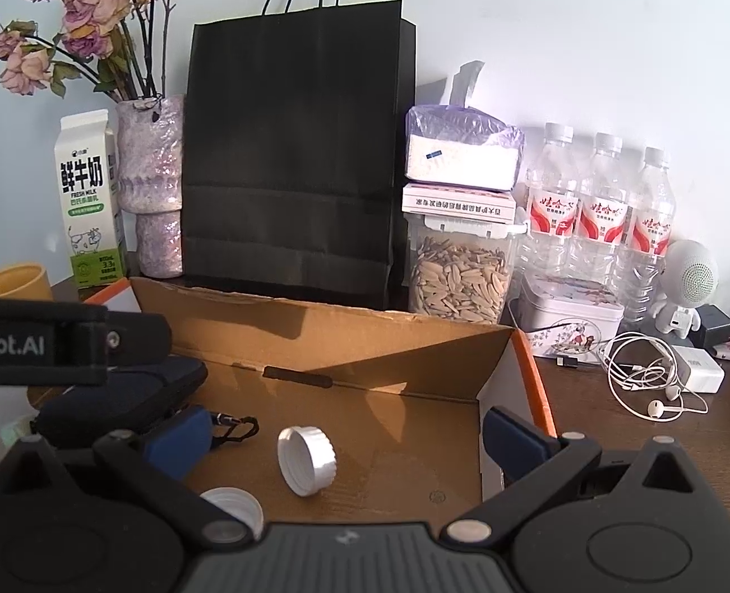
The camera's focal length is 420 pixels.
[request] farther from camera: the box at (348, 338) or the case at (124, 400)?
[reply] the box
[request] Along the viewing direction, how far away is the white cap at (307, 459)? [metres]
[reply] around 0.210 m
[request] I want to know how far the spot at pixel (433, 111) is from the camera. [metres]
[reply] around 0.330 m
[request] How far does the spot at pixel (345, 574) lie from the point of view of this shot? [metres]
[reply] around 0.046 m
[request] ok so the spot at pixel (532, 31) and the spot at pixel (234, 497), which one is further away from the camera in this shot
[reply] the spot at pixel (532, 31)
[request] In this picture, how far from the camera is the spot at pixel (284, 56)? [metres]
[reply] around 0.376 m
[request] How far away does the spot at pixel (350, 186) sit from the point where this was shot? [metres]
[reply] around 0.401 m
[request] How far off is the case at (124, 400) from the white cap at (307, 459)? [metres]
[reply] around 0.111 m
